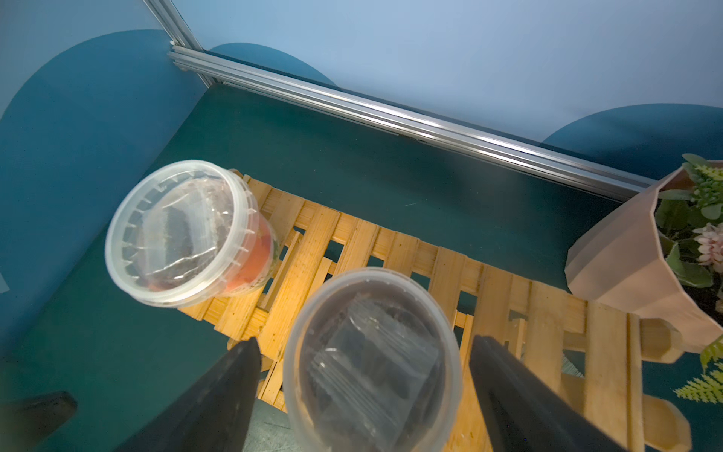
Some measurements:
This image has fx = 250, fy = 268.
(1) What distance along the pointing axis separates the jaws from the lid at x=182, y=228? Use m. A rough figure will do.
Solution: 0.04 meters.
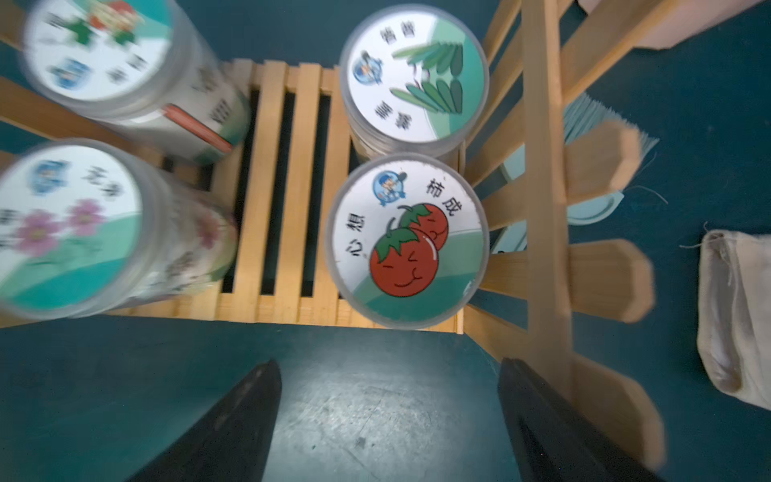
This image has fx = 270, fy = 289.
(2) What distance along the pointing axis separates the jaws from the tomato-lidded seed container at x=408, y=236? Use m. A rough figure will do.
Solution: 0.06 meters.
